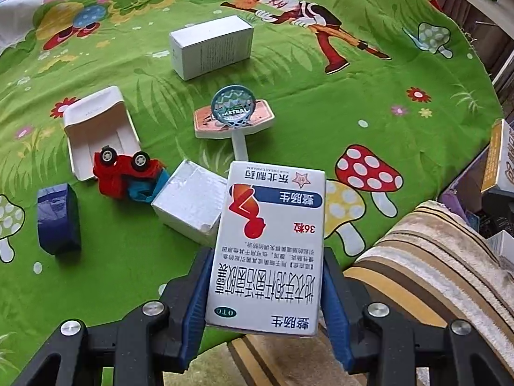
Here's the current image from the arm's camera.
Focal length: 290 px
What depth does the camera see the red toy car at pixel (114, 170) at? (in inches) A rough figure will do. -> 7 inches
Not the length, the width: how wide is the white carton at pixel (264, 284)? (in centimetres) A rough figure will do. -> 4 centimetres
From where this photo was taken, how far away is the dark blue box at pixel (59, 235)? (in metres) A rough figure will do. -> 0.17 metres
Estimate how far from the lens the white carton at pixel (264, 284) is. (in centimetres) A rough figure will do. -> 10 centimetres
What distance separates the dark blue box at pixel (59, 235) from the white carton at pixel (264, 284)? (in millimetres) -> 161 millimetres
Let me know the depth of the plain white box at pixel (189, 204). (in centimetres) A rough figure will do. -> 17 centimetres
